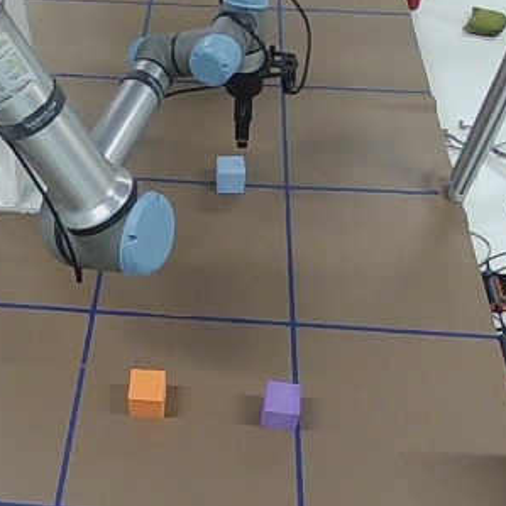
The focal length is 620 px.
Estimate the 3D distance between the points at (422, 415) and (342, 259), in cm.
38.1
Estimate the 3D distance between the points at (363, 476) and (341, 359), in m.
0.233
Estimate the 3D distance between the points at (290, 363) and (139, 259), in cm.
45.6
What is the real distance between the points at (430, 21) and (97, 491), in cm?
193.2
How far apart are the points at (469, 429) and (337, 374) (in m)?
0.243
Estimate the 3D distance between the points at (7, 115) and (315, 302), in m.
0.753
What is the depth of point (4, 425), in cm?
110.3
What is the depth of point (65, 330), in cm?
122.1
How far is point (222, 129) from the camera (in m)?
1.573
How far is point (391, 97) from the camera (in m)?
1.655
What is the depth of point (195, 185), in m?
1.461
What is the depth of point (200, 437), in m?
1.092
